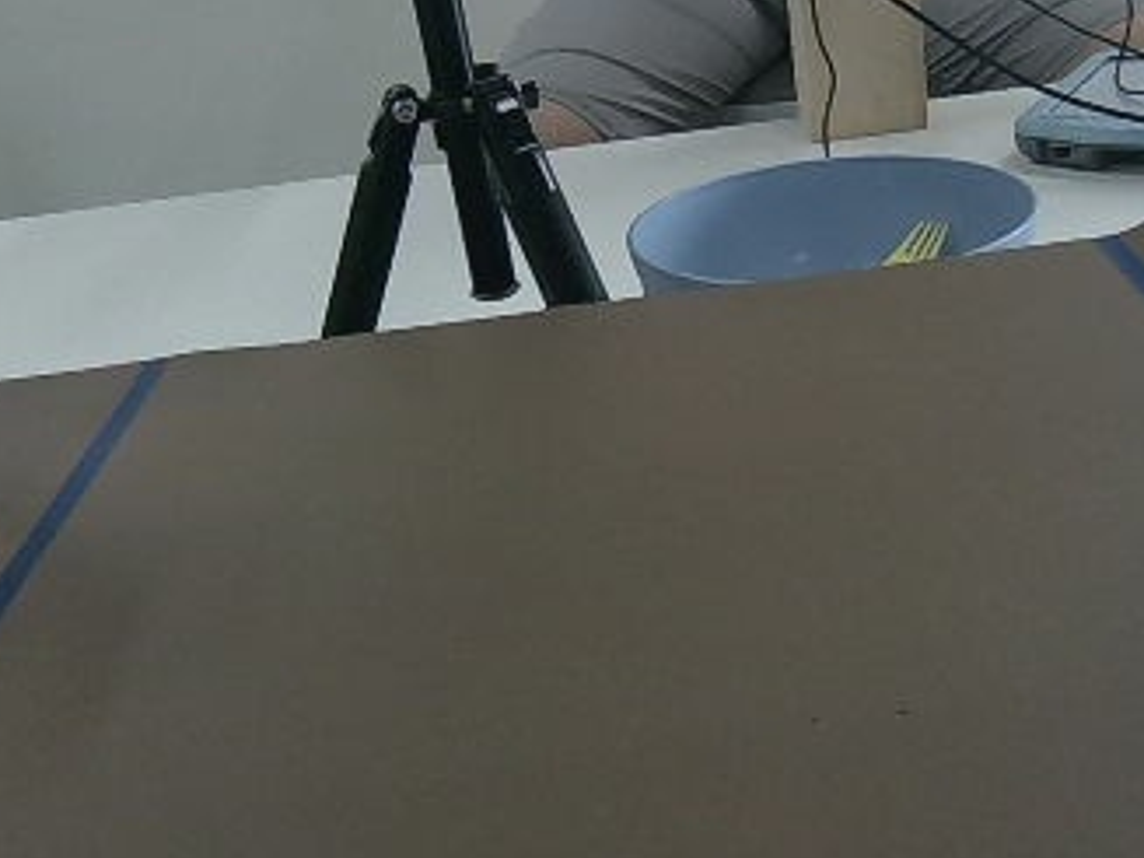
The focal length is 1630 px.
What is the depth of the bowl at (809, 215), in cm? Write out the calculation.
True span: about 19.7 cm
Edges: (628, 243), (1029, 187)
Apparent span = sqrt((1029 - 628)^2 + (243 - 187)^2) = 405 px
Depth = focal length * true span / apparent span = 1630 * 19.7 / 405 = 79.3 cm
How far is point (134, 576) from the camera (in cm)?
50.0
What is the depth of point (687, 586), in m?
0.458
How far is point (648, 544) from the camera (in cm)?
48.2
